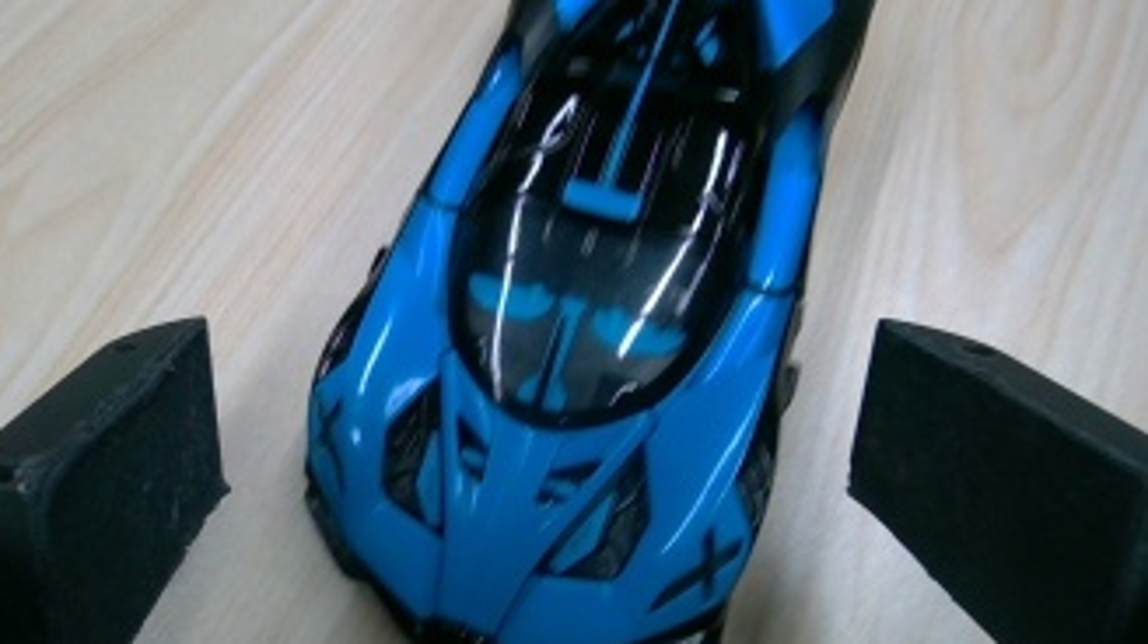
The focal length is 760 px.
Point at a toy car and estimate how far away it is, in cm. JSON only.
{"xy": [547, 400], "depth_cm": 11.0}
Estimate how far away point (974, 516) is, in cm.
7.6
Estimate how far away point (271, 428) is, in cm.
13.6
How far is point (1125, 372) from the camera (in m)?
0.127
